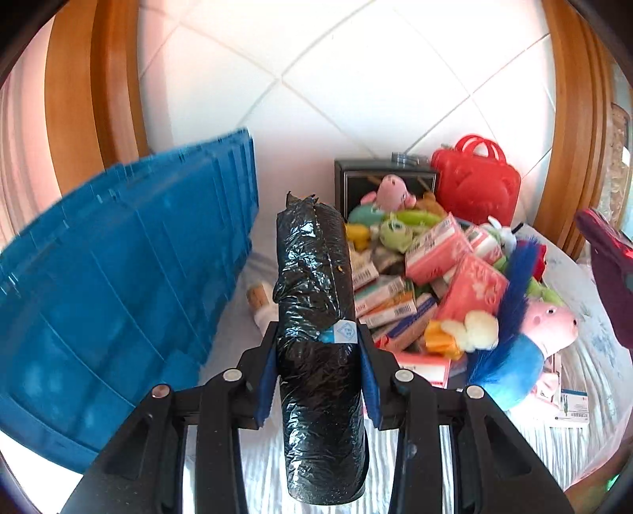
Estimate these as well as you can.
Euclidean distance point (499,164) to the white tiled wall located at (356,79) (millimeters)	485
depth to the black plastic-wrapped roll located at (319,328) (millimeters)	105
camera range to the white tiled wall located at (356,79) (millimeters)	535
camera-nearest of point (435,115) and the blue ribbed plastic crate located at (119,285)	blue ribbed plastic crate located at (119,285)
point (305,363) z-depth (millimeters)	98
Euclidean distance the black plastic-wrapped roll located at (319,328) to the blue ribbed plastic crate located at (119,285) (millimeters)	158
